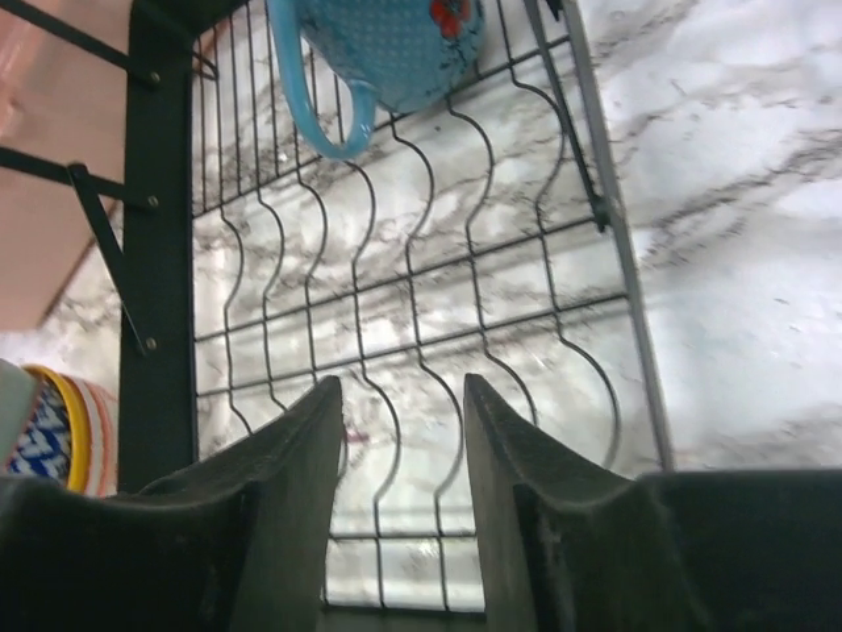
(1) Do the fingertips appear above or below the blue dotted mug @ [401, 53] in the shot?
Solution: Below.
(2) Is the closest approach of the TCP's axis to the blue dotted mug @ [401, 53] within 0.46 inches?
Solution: No.
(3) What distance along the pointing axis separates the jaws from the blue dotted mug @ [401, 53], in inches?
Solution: Approx. 6.4 inches.
